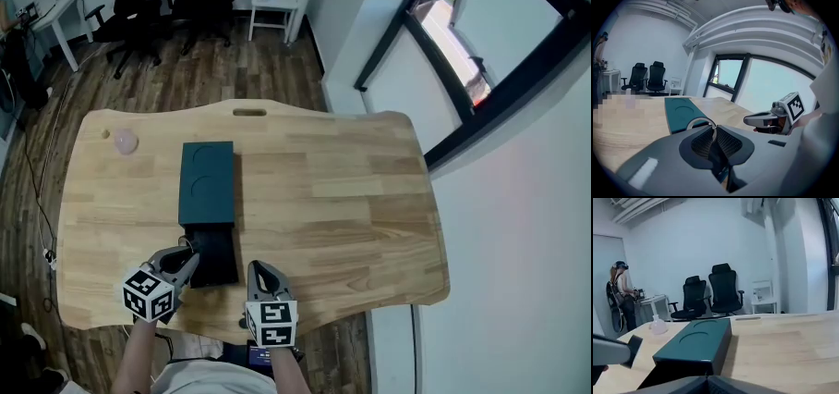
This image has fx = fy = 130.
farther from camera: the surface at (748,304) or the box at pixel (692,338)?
the surface at (748,304)
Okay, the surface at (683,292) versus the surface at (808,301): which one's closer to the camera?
the surface at (808,301)
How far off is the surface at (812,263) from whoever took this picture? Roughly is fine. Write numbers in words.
one hundred twenty-one centimetres
